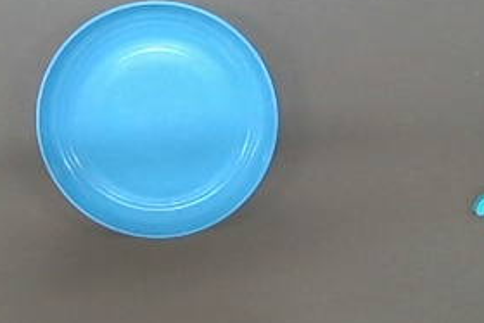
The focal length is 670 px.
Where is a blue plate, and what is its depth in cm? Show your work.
Pixel: (158, 107)
Edge pixels: (37, 120), (277, 120)
Size in the image = 277 - 37 = 240 px
Physical size ≈ 19.7 cm
Distance = focal length · physical size / size in the image = 670 · 19.7 / 240 = 55.0 cm
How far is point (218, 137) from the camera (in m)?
0.57
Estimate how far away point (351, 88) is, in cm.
57.2
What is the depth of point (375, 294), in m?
0.61
